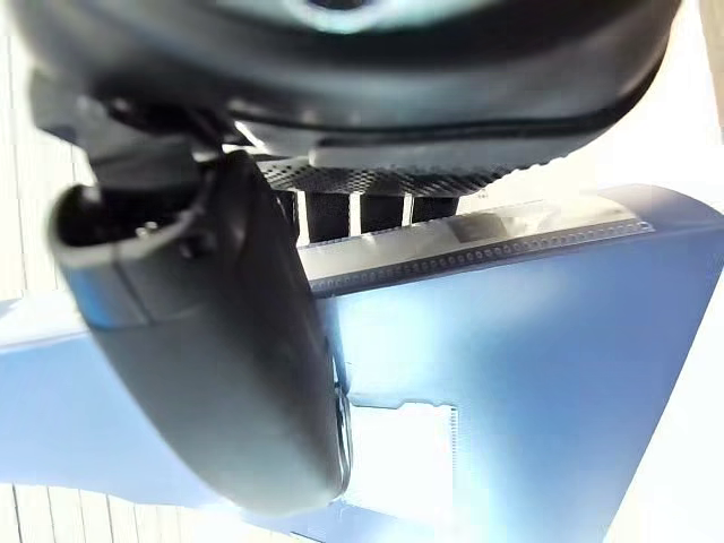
distance camera to point [62, 385]: 0.106 m
distance from camera to point [612, 378]: 0.098 m
point [652, 235] depth (from camera): 0.080 m
more distant: point [184, 98] or point [619, 293]: Point [619, 293]
point [523, 396] z distance from camera: 0.100 m
